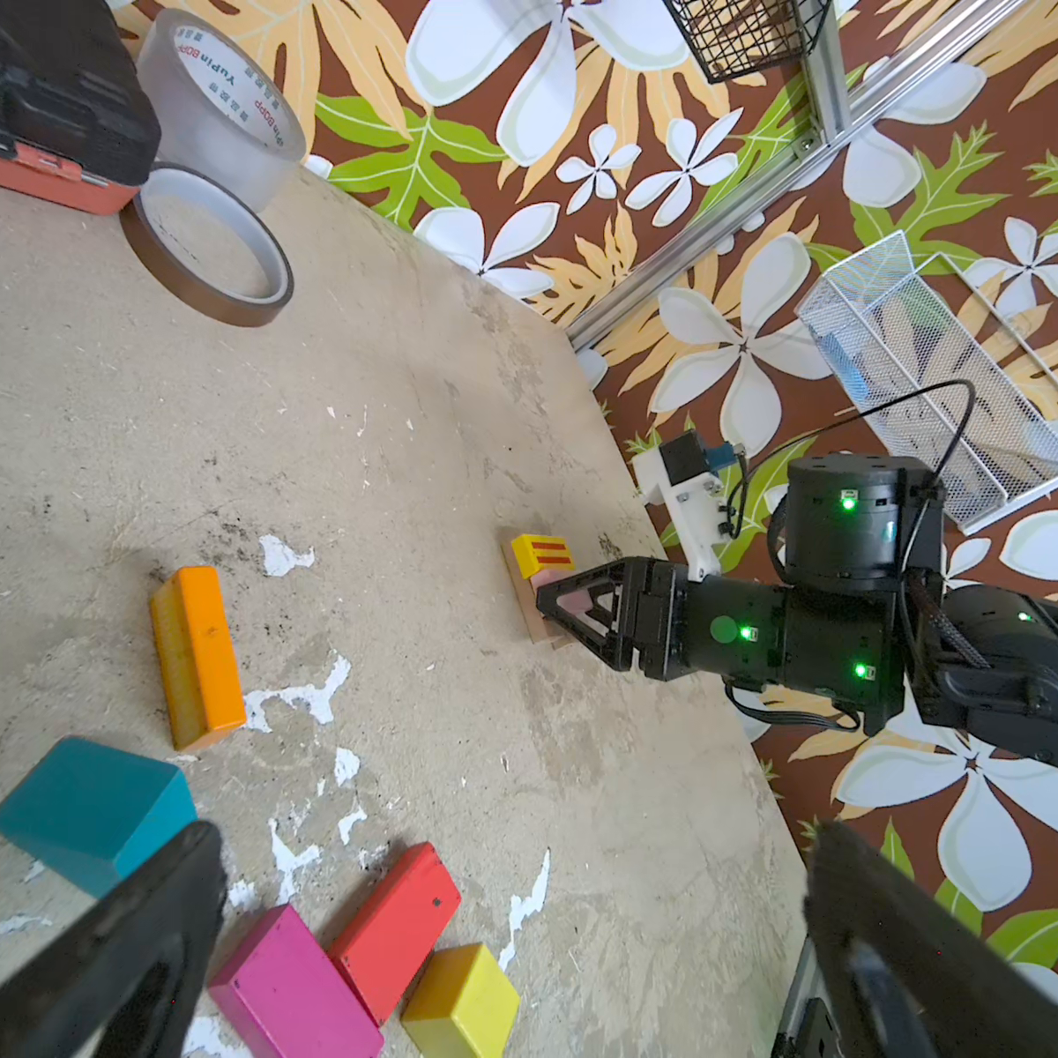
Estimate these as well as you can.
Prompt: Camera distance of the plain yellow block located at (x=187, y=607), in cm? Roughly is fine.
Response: 22 centimeters

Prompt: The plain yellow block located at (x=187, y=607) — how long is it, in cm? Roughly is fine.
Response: 6 centimeters

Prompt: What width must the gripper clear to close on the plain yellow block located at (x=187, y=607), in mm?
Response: 29 millimeters

